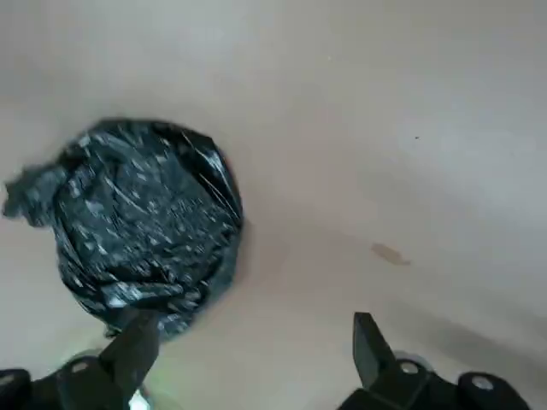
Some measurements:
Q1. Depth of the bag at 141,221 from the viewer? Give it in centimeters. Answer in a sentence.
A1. The bag at 141,221 has a depth from the camera of 55.3 centimeters.

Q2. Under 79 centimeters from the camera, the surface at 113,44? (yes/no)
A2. Yes.

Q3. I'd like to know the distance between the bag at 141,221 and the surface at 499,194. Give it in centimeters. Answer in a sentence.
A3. Going straight from the bag at 141,221 to the surface at 499,194 covers 57.2 centimeters.

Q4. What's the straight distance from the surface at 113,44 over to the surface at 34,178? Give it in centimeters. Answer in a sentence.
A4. Between the surface at 113,44 and the surface at 34,178, the distance is 24.4 centimeters.

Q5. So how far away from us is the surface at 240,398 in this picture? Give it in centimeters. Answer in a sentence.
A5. Relative to the camera, the surface at 240,398 sits at a depth of 67.7 centimeters.

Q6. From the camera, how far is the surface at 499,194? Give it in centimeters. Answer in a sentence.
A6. In this image, the depth of the surface at 499,194 is roughly 50.6 centimeters.

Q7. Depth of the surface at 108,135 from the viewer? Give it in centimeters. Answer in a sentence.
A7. The distance from the camera to the surface at 108,135 is 43.4 centimeters.

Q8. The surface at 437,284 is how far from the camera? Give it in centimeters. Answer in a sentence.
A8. The surface at 437,284 has a depth from the camera of 56.3 centimeters.

